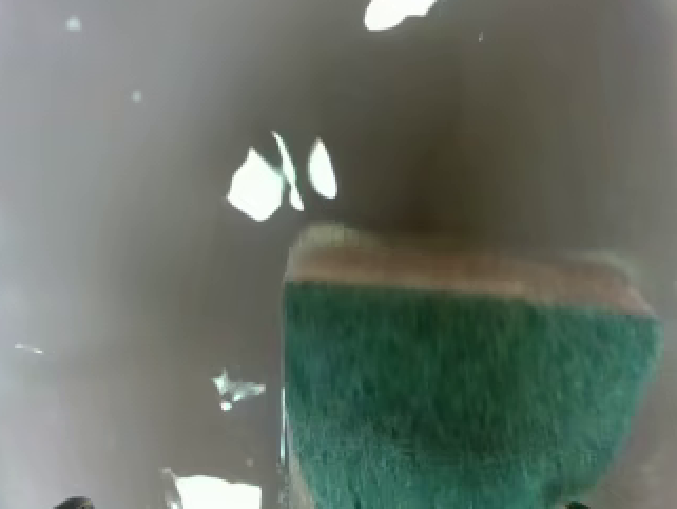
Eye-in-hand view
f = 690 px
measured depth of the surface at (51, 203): 121 millimetres
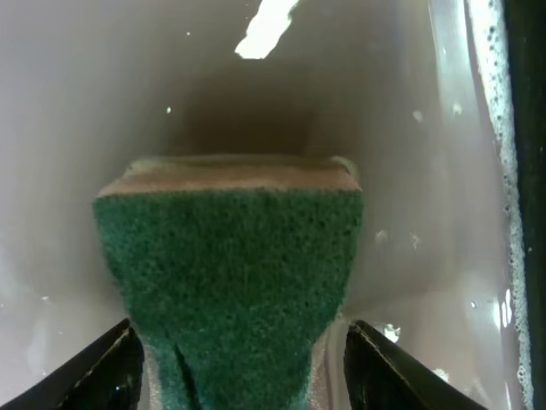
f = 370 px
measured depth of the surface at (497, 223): 103 millimetres
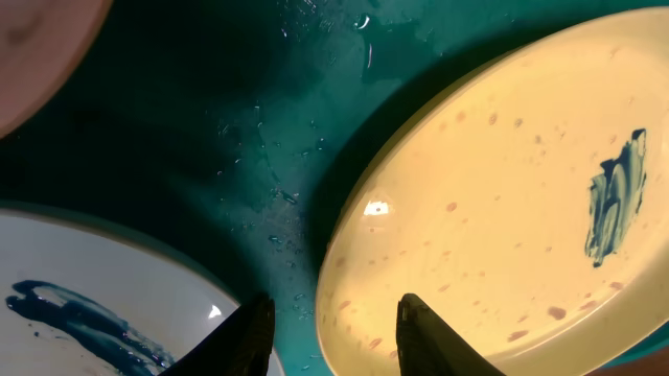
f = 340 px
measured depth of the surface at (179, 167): 102 millimetres
